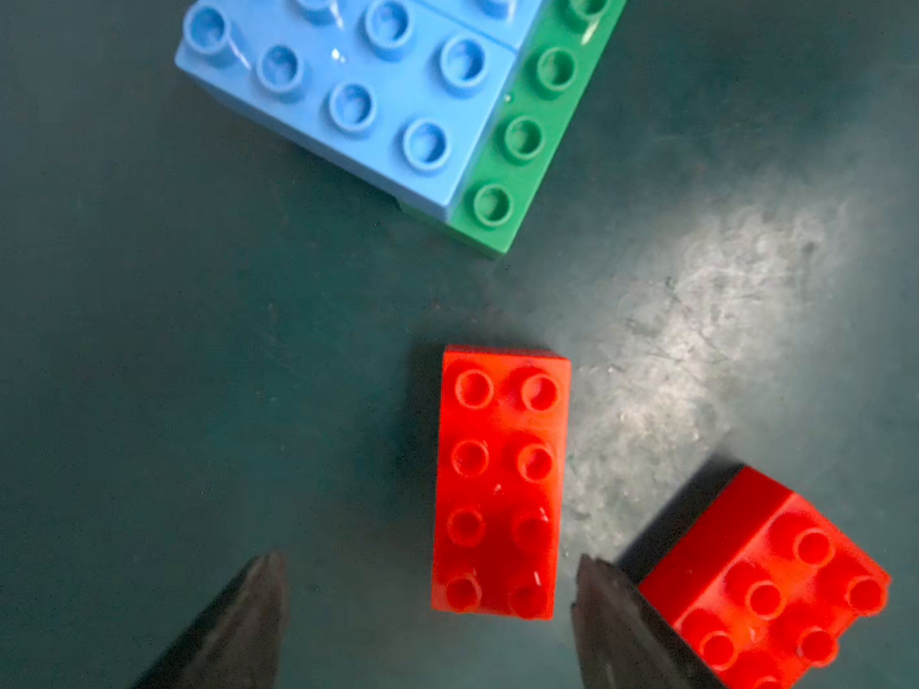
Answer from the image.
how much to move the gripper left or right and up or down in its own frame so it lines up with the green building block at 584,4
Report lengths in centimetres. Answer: You'd move 3 cm to the right and 11 cm up.
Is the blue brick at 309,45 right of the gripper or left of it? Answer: Left, I think.
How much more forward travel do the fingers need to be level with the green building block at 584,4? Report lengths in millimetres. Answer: The green building block at 584,4 is 58 mm ahead.
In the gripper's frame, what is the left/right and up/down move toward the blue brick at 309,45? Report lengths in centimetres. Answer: The sideways and vertical offset from the gripper's axis to the blue brick at 309,45 is 2 cm to the left and 10 cm up.
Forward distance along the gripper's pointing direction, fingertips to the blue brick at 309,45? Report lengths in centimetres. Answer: It's 4 cm.
